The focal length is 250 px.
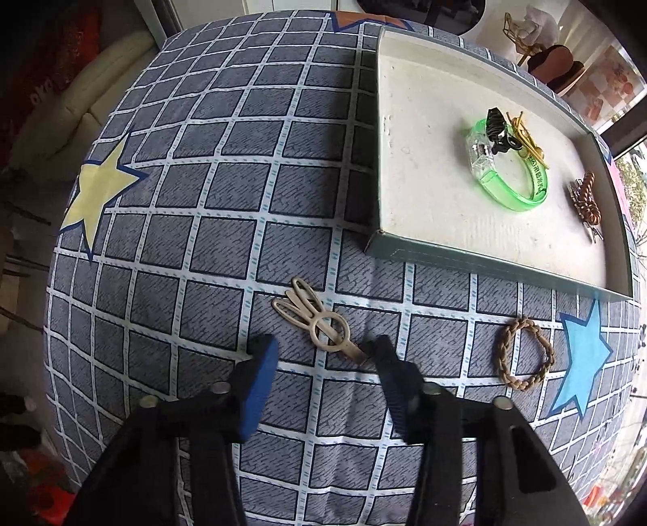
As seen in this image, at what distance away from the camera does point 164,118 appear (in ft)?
0.504

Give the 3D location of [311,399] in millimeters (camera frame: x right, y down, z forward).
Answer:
(-8, 66, 123)

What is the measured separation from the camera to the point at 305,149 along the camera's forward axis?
5.74 inches

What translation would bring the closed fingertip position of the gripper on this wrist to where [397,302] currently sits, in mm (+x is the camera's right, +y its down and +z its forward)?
(39, -21, 1)

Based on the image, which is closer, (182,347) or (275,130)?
(182,347)

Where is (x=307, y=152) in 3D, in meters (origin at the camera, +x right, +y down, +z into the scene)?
(-0.012, -0.079, 0.146)

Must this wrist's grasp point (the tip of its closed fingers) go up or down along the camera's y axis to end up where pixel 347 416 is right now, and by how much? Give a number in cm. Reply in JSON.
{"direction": "down", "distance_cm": 4.2}

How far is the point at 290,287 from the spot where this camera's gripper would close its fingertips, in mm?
34

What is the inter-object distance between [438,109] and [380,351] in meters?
0.187

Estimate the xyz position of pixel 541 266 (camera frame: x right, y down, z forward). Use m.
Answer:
(0.159, -0.008, 0.133)

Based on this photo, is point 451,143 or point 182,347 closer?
point 182,347

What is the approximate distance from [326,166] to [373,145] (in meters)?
0.036

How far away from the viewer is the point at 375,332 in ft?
0.422

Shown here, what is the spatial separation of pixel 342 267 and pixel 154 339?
125 millimetres

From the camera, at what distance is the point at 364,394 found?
123mm

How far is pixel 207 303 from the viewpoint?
13.0cm

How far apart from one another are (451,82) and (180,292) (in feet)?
0.931

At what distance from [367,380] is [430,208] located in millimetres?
106

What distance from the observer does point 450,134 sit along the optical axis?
0.148 meters

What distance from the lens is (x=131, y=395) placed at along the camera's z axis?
0.389 ft

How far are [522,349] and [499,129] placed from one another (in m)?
0.154

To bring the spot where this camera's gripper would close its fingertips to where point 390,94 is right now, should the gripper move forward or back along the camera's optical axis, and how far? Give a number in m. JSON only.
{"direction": "forward", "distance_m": 0.024}

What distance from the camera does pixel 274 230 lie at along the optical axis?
5.40 inches

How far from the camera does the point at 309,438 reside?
0.119 meters
